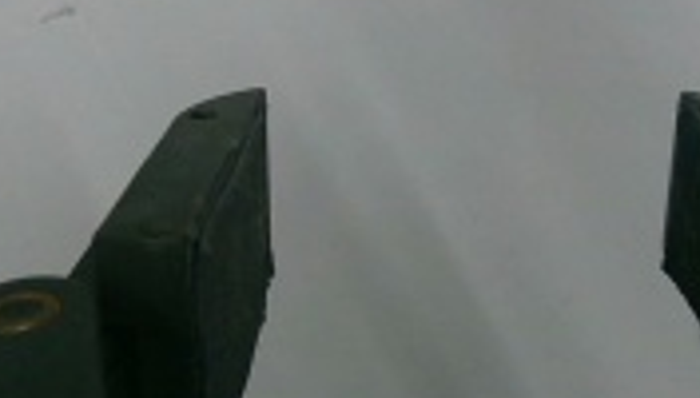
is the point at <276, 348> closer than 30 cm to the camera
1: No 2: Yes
2: Yes
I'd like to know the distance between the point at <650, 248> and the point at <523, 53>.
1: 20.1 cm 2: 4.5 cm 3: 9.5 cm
2: 4.5 cm
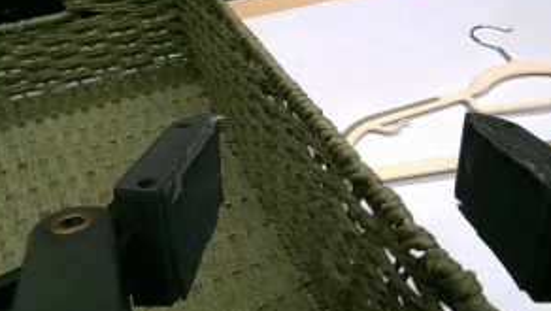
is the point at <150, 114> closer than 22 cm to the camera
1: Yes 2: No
2: No
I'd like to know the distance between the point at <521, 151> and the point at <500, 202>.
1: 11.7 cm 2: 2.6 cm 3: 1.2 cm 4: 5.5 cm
3: 1.2 cm
